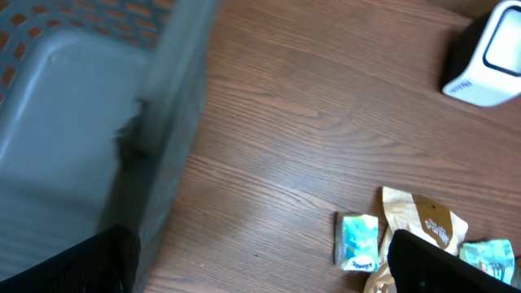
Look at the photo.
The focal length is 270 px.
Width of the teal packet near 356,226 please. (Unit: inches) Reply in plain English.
2.1in

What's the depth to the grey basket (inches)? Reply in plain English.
13.9in, roughly.

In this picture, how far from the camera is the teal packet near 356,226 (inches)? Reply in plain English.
13.8in.

